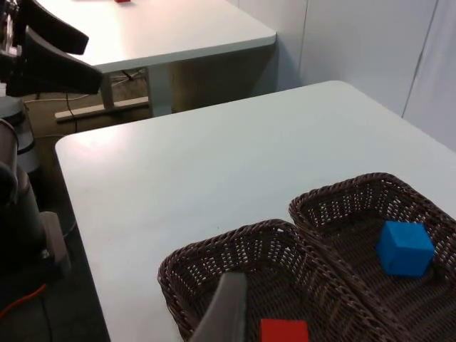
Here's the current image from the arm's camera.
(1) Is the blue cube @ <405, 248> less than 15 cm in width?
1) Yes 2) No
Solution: 1
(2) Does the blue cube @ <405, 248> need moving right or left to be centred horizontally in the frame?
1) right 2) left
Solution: 2
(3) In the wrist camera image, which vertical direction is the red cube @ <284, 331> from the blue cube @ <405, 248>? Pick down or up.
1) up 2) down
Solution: 2
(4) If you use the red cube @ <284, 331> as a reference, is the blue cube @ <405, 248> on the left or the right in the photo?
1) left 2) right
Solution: 2
